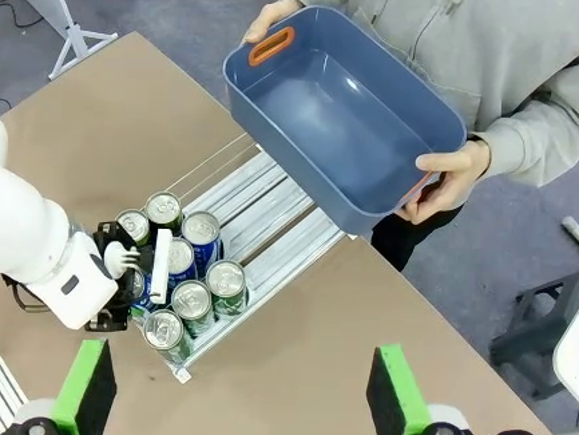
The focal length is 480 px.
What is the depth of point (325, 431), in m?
0.66
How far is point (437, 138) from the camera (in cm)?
59.3
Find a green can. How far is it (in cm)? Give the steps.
Location: (225, 277)
Edge pixels: (212, 293), (245, 285)
Span in the image = sqrt((245 - 212)^2 + (293 - 285)^2) = 34 px
True span: about 4.5 cm
Depth = focal length * true span / span in the image = 480 * 4.5 / 34 = 63.5 cm
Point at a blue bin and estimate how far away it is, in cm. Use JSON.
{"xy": [346, 119], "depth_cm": 65.6}
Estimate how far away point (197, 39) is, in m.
2.17
